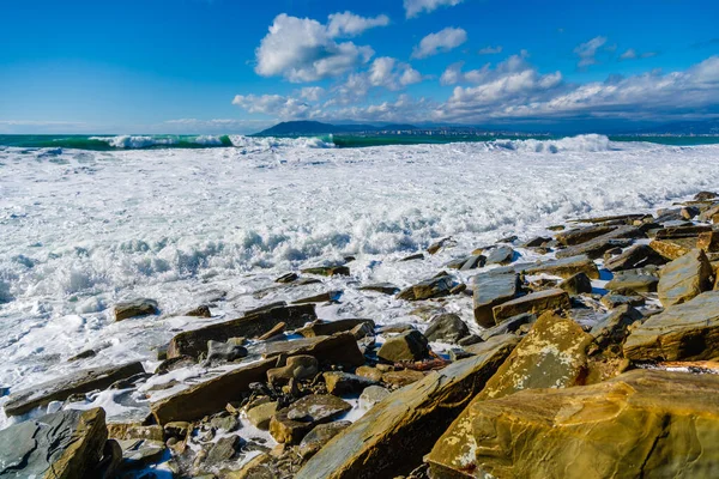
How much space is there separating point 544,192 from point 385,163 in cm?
961

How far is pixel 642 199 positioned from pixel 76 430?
50.6ft

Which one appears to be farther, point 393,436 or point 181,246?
point 181,246

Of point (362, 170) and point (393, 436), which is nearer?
point (393, 436)

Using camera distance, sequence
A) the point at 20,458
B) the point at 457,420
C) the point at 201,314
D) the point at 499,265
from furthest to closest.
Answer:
the point at 499,265 > the point at 201,314 > the point at 20,458 > the point at 457,420

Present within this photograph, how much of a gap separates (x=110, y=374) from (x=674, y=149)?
38615mm

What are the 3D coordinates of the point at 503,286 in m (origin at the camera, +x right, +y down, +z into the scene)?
(1.83, 0.60, 5.82)

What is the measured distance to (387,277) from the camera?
304 inches

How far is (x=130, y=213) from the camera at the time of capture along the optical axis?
11.5m

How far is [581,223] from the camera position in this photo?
426 inches

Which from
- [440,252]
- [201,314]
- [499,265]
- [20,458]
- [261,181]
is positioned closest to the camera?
[20,458]

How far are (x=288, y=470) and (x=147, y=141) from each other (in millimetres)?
31748

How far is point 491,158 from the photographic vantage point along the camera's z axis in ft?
84.4

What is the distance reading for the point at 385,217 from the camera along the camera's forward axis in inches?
433

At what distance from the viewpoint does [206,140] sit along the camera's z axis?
32938 mm

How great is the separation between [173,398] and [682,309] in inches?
149

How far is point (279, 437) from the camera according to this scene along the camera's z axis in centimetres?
311

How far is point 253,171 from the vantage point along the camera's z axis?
62.6 ft

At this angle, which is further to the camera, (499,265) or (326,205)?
(326,205)

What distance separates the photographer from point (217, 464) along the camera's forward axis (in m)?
3.04

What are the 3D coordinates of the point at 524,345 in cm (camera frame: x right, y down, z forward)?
(93, 60, 260)

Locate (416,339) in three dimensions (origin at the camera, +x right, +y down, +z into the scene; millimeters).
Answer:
(537, 943, 4332)

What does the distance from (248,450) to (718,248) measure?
636 cm
